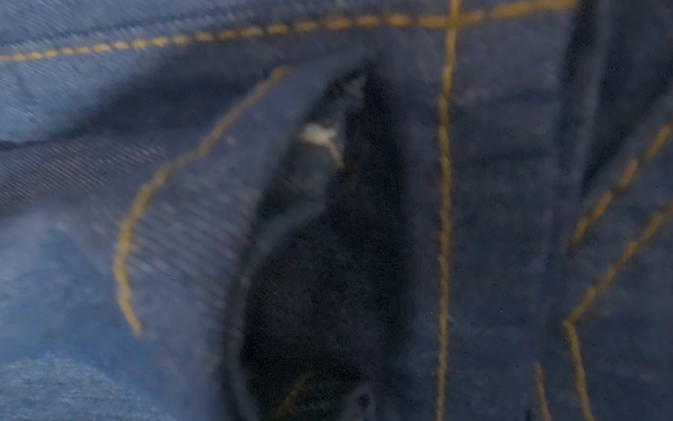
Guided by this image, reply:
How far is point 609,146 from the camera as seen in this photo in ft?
0.28

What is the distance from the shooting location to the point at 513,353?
0.307 feet

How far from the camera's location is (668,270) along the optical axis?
86mm

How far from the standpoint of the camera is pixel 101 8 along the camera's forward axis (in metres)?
0.09

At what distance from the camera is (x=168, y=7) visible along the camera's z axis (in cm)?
8.6

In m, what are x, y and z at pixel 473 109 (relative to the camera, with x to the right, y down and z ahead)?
(0.021, -0.015, 0.082)

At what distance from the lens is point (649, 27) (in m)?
0.08

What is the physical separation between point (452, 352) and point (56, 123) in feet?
0.33

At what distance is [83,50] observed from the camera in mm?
92

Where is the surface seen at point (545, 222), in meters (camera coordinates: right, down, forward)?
(0.035, 0.003, 0.086)

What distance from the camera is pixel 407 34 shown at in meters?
0.08

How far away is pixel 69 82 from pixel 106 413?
0.09 m

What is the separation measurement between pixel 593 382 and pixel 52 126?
124mm

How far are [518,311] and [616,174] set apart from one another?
2.6cm

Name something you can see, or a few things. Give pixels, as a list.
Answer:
- leg cuff (189, 264)
